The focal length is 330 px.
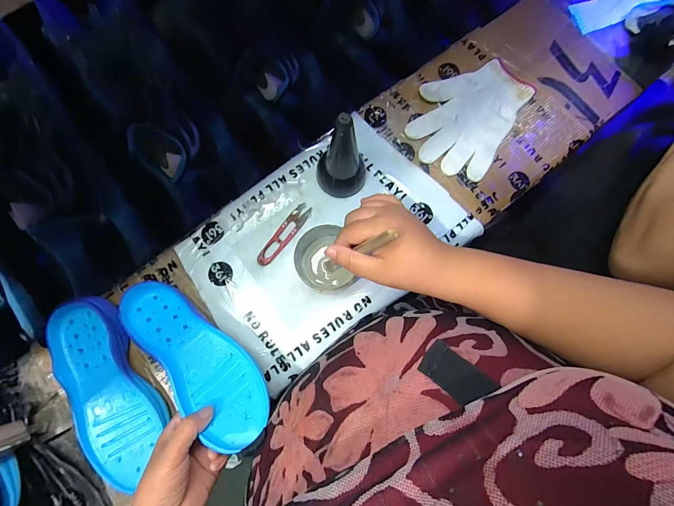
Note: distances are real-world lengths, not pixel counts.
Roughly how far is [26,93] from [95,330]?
1.387 ft

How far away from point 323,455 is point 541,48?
2.157 feet

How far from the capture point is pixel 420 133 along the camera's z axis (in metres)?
0.482

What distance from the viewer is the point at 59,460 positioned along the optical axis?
390 millimetres

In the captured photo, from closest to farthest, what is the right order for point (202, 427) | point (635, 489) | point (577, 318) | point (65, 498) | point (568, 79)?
point (635, 489) < point (577, 318) < point (202, 427) < point (65, 498) < point (568, 79)

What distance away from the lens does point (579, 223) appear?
611 millimetres

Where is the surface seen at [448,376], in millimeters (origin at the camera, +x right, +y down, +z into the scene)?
(87, 97, 255)

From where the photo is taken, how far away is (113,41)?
22.46 inches

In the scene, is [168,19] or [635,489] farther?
[168,19]

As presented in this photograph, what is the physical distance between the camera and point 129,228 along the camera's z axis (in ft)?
1.657

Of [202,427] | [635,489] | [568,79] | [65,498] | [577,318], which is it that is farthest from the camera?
[568,79]

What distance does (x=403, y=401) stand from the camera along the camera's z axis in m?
0.250

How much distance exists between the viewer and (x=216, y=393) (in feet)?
1.191

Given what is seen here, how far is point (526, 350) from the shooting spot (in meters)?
0.287

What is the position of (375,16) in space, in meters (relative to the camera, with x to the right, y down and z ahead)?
(0.063, -0.392, 0.541)

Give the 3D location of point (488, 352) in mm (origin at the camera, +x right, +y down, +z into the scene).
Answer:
(127, 83, 272)

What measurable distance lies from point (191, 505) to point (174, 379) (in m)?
0.120

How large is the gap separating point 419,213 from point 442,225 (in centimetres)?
3.5

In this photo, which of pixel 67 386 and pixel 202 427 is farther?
pixel 67 386

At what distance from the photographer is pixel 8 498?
0.345 m

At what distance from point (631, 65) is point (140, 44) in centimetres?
83.0

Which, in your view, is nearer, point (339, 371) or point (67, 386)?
point (339, 371)

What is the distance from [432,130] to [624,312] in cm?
33.2
